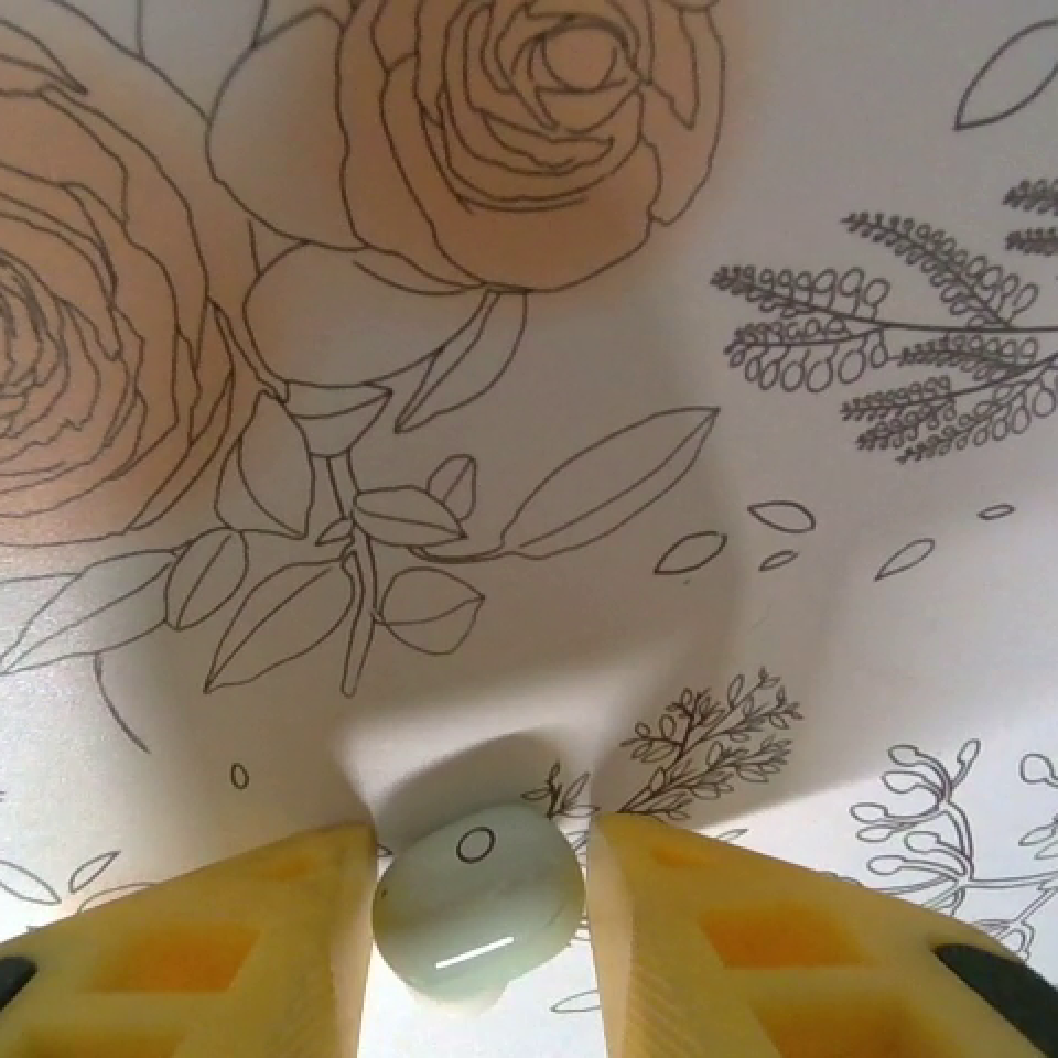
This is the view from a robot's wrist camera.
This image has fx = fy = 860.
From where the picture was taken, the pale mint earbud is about 0.084 metres away.
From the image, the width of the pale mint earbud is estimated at 0.021 metres.
